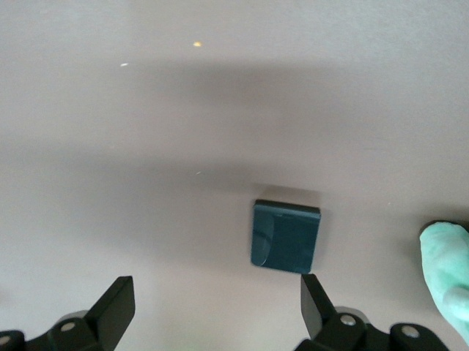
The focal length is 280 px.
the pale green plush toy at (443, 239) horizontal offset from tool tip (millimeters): right by 202
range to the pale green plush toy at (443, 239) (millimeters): 258
